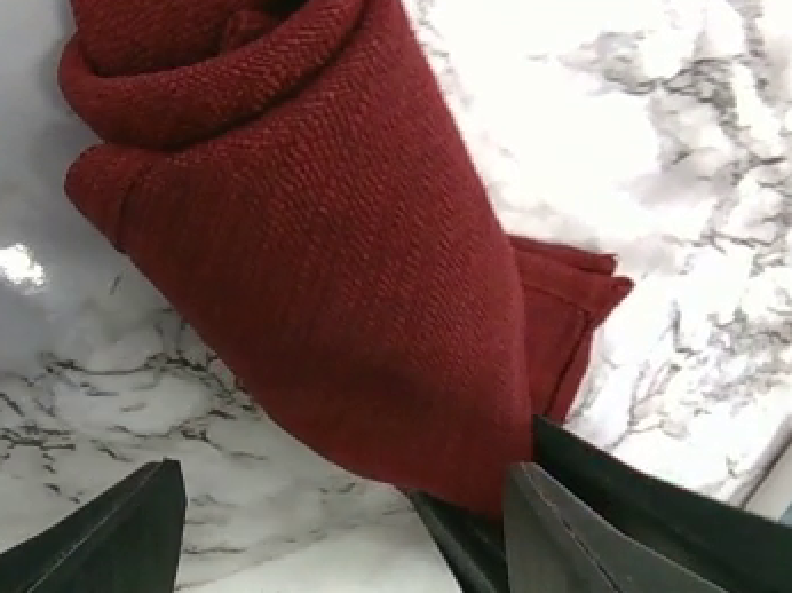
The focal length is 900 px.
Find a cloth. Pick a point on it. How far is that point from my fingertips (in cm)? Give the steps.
Where the fingertips would meet: at (340, 483), depth ≈ 14.9 cm
Cloth: at (284, 175), depth ≈ 13.1 cm
Ahead = object depth - fingertip depth = 13.1 - 14.9 = -1.8 cm
Right of the fingertips ≈ -0.7 cm
Down from the fingertips ≈ -4.7 cm
Total distance = √(ahead² + right² + down²) = √((-1.8)² + (-0.7)² + (-4.7)²) = 5.1 cm
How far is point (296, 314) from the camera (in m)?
0.146
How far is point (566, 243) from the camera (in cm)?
23.8
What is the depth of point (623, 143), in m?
0.233
